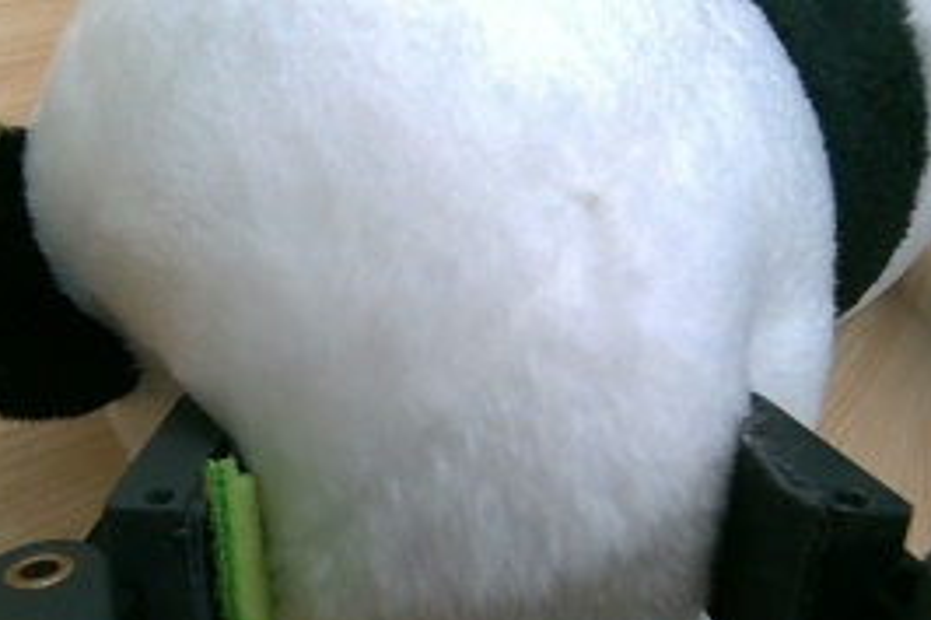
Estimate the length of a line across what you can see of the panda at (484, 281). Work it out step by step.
Physical size ≈ 8.7 cm
Endpoints: (53, 64), (744, 412)
Size in pixels = √((744 − 53)² + (412 − 64)²) = 774 px
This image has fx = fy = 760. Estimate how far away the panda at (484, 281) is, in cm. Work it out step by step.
Depth = focal length × physical size / size in pixels = 760 × 8.7 / 774 = 8.5 cm
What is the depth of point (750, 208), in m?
0.090
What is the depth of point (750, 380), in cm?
9.1
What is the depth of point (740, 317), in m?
0.080
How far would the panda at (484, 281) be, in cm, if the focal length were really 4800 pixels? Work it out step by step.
Depth = focal length × physical size / size in pixels = 4800 × 8.7 / 774 = 54.0 cm
